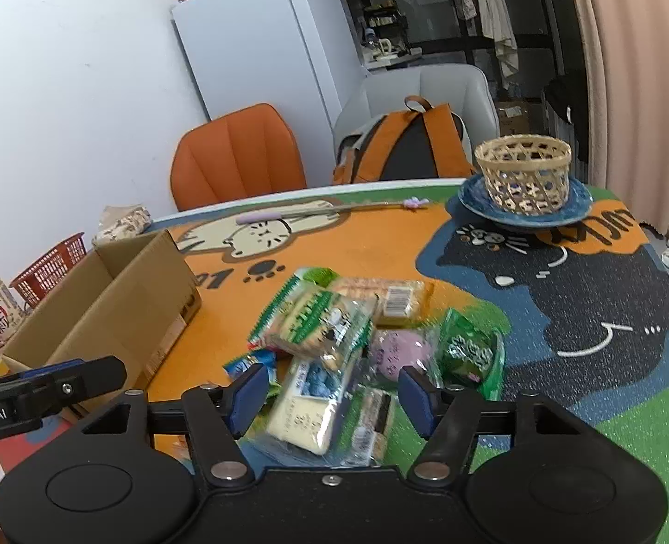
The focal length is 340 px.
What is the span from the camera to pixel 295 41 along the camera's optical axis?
3.135 ft

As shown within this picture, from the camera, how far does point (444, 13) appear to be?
2.321 m

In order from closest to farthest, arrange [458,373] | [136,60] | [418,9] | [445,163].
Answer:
[458,373] → [445,163] → [136,60] → [418,9]

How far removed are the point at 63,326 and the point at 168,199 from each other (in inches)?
34.61

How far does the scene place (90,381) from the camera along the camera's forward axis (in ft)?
0.428

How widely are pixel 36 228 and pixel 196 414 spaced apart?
980mm

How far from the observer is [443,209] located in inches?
16.67

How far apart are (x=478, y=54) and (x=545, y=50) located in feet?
2.040

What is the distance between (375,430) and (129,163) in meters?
1.120

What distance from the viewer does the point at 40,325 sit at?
11.48 inches

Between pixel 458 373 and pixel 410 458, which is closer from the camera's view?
pixel 410 458

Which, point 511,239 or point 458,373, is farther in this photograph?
point 511,239

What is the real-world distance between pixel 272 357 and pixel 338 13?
55.36 inches

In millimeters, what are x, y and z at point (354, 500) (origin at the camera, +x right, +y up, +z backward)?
(3, -38, -49)

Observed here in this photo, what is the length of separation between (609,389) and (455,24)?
327.7 cm

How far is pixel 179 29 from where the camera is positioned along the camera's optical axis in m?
0.988

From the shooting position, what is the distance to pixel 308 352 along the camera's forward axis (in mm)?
217

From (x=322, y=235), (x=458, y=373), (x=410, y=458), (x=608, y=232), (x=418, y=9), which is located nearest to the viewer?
(x=410, y=458)

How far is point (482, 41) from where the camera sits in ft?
7.545

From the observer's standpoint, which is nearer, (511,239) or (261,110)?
(511,239)

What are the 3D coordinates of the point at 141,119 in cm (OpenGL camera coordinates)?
(-65.2, 52.7, -96.4)

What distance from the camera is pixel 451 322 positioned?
225 mm

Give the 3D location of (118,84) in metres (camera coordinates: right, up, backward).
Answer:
(-0.709, 0.630, -0.856)
